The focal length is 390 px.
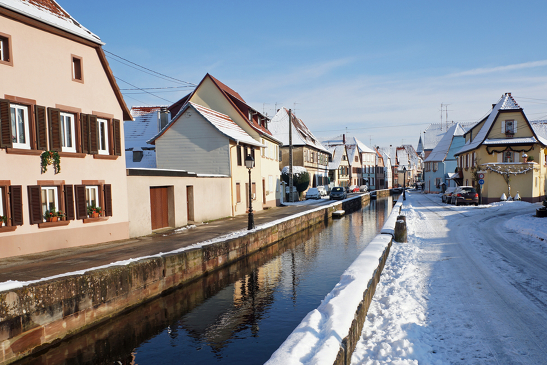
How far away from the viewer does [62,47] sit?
14.1 meters

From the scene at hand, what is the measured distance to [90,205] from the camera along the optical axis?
49.3 feet

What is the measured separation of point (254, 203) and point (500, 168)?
77.8 feet

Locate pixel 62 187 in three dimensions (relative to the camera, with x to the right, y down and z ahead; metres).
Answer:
(-7.42, 0.18, 13.84)

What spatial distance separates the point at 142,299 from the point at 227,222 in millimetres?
12324

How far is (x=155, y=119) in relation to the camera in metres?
35.7

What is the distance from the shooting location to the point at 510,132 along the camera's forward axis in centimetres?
3725

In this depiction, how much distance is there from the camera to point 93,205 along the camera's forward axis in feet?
49.6

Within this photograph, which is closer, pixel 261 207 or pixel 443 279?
pixel 443 279

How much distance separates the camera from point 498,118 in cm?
3741

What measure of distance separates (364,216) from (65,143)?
25.4 metres

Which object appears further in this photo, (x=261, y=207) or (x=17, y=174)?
(x=261, y=207)

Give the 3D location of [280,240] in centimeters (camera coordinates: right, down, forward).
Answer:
(34, 301, 2044)

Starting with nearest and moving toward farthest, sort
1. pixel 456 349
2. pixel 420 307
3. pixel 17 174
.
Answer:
pixel 456 349, pixel 420 307, pixel 17 174

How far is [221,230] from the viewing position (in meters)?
19.3

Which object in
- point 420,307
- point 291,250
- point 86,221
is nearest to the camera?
point 420,307

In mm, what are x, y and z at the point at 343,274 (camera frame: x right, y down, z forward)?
(1647, 2156, 9258)

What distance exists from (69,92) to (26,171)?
3.39m

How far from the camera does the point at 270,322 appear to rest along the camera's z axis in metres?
9.21

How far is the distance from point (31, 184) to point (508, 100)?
4030cm

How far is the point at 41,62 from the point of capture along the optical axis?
523 inches

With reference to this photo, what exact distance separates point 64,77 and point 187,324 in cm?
1019
